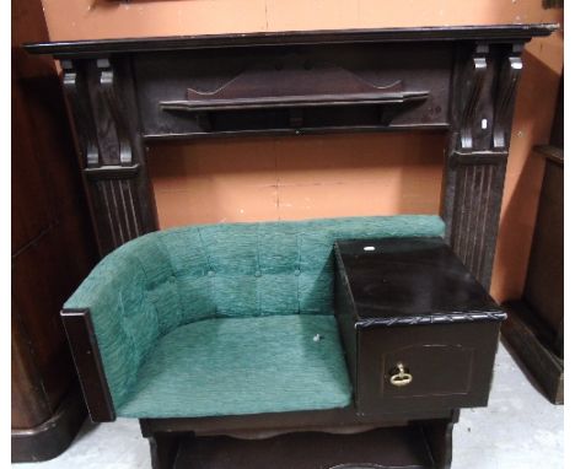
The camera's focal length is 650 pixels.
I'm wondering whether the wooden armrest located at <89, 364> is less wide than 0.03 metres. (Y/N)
N

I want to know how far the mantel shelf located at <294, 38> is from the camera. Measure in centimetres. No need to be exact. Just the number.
174

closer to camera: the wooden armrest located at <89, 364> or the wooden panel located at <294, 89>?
wooden armrest

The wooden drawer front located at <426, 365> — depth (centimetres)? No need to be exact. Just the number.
153

